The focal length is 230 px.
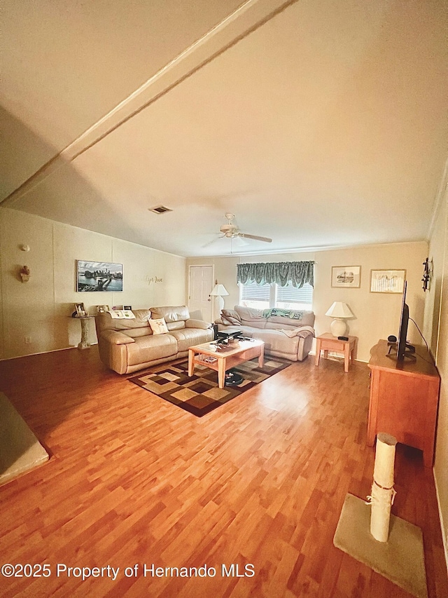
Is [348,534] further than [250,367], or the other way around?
[250,367]

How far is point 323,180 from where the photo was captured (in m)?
2.44

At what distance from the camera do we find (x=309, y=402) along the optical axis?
2873 millimetres

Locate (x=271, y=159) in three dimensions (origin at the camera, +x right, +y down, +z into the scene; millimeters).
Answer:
(457, -1329, 2205)

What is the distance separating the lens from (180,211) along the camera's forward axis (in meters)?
3.68

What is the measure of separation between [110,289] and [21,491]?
4.47m

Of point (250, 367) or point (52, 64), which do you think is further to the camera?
point (250, 367)

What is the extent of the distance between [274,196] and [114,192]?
2241 mm

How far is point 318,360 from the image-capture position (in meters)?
4.28

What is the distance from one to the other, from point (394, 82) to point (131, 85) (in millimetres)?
1664

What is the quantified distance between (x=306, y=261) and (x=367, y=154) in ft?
10.6

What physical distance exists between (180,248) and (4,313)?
3.81 m

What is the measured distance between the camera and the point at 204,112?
177 centimetres

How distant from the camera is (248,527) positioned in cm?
136

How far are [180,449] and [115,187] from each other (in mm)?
3229

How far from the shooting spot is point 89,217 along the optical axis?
14.2 ft

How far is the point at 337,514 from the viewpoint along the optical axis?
145cm

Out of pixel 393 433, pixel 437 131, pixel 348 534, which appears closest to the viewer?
pixel 348 534

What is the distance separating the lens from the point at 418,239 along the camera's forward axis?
3.84 m

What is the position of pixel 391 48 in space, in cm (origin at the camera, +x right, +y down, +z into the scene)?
(85, -127, 118)

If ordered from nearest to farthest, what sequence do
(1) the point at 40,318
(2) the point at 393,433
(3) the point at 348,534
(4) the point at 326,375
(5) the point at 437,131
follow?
(3) the point at 348,534 < (5) the point at 437,131 < (2) the point at 393,433 < (4) the point at 326,375 < (1) the point at 40,318

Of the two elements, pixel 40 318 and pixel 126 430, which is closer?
pixel 126 430

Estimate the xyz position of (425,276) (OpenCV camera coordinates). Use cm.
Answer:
(280, -31, 320)
